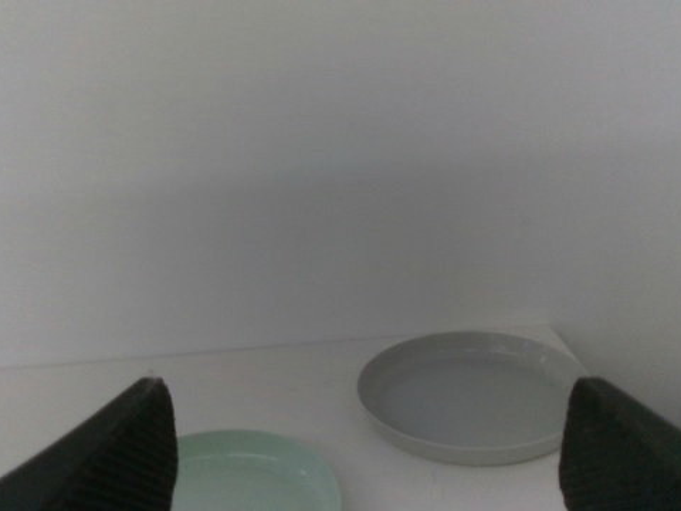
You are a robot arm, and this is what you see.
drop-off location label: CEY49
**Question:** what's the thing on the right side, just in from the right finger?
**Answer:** It's a shallow round grey dish, like a plate with a raised rim.

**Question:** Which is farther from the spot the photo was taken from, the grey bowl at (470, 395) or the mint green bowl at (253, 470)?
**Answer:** the grey bowl

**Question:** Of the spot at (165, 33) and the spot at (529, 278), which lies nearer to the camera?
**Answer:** the spot at (165, 33)

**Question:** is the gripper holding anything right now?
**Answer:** No, the fingers are apart with nothing gripped between them.

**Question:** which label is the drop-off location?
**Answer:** CEY49

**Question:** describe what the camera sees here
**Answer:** Two dark gripper fingers frame a white surface with a pale green dish and a grey dish on it, against plain pale walls.

